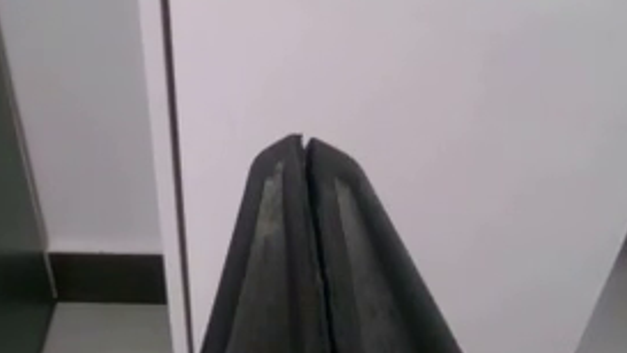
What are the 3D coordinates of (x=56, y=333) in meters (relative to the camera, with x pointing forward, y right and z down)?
(0.748, -0.261, 0.159)

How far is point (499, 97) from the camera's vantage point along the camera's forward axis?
1.161ft

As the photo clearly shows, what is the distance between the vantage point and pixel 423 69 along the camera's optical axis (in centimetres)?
34.3

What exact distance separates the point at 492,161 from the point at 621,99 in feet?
0.202

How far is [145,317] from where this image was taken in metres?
0.776

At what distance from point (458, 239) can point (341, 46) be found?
0.431ft

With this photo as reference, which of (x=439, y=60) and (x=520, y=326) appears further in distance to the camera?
(x=520, y=326)

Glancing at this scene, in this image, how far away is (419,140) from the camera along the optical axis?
0.367 meters

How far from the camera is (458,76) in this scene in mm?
347

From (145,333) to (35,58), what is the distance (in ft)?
0.983

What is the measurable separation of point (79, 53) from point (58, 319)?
0.293 m

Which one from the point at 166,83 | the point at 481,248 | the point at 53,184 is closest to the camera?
the point at 166,83

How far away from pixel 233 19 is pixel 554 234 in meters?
0.203

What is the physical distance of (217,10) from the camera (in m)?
0.320

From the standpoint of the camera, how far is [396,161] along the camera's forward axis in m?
0.374

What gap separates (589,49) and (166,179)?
0.658 feet

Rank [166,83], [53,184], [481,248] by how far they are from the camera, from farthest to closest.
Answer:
[53,184]
[481,248]
[166,83]

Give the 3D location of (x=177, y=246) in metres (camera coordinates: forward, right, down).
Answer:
(0.401, -0.073, 0.037)

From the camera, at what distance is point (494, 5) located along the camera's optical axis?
1.069 ft

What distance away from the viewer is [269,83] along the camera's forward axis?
0.344 m

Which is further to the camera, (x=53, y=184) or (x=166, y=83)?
(x=53, y=184)

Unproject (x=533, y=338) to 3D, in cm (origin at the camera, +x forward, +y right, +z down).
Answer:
(45.9, 12.6, 9.5)

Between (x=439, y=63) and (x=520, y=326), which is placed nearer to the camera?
(x=439, y=63)
